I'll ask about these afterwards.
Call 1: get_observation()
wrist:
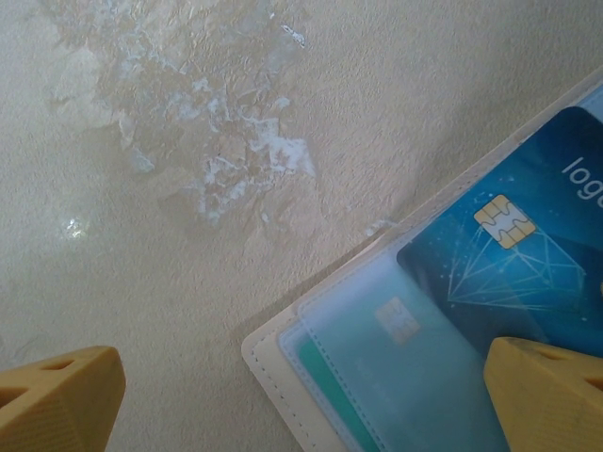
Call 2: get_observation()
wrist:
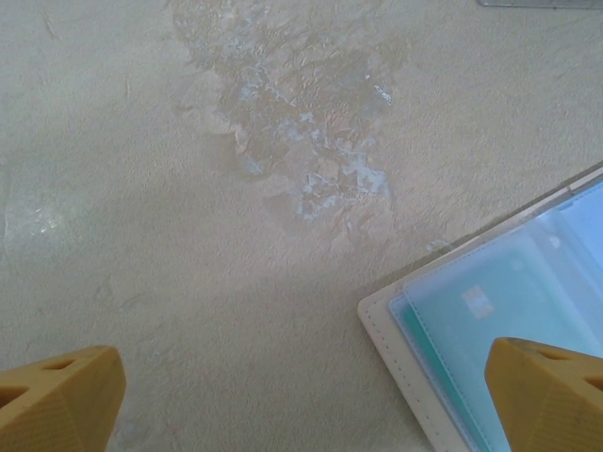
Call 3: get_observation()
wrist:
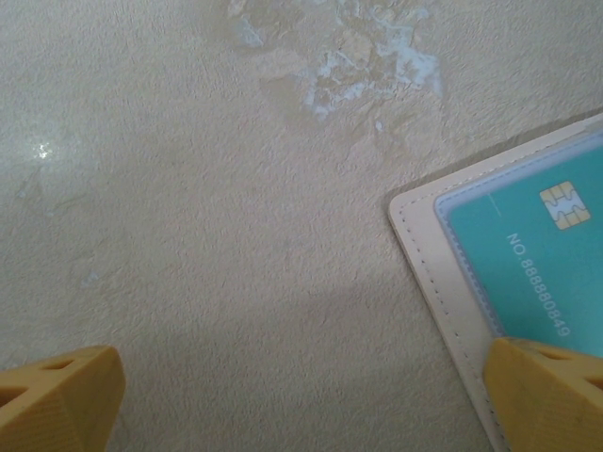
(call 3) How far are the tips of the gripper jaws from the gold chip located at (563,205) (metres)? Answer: The gold chip located at (563,205) is 0.081 meters away.
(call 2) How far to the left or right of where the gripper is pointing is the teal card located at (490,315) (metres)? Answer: It's 0.071 meters to the right.
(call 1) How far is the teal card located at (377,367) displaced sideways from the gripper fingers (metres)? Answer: For the teal card located at (377,367): 0.021 meters to the right.
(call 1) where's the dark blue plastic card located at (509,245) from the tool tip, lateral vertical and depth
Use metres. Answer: 0.051 meters to the right, 0.028 meters up and 0.009 meters forward in the hand's frame.
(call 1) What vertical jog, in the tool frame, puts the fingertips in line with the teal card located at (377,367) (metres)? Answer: Move 0.008 meters down.
